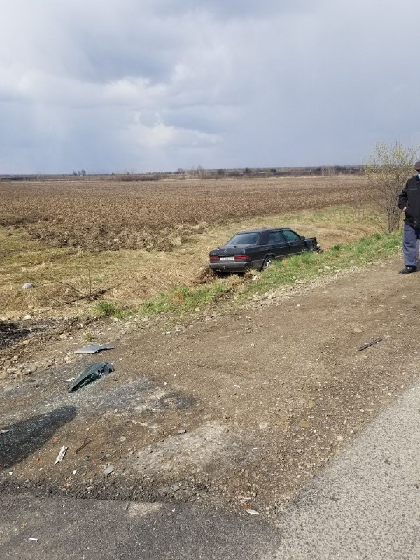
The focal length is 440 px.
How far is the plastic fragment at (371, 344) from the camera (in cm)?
556.2
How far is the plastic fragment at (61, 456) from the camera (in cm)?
401.0
